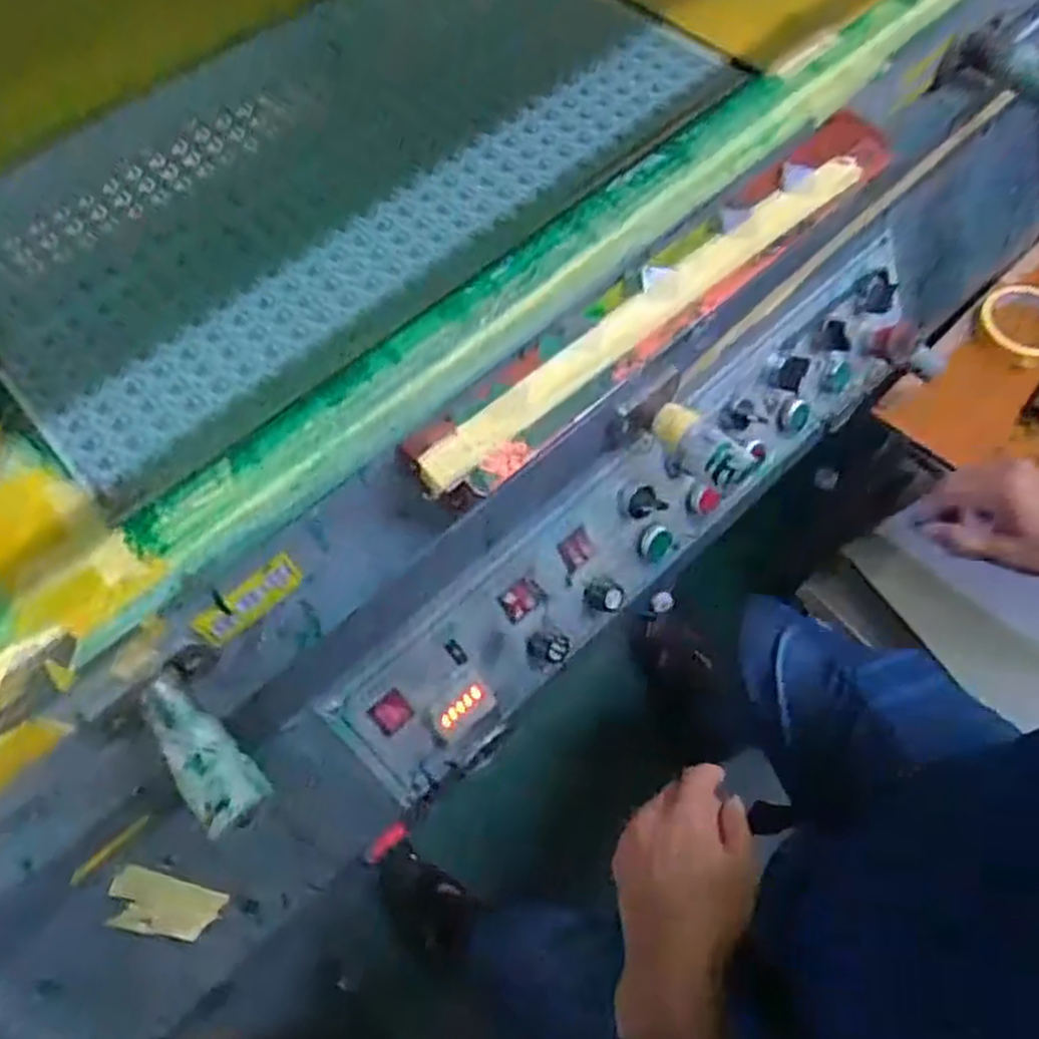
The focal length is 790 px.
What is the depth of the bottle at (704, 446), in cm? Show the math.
Edge pixels: (654, 415), (745, 480)
Actual size ≈ 7.7 cm
Apparent size = √((745 − 654)² + (480 − 415)²) = 112 px
Distance from the camera = focal length × actual size ÷ apparent size = 790 × 7.7 ÷ 112 = 54.3 cm
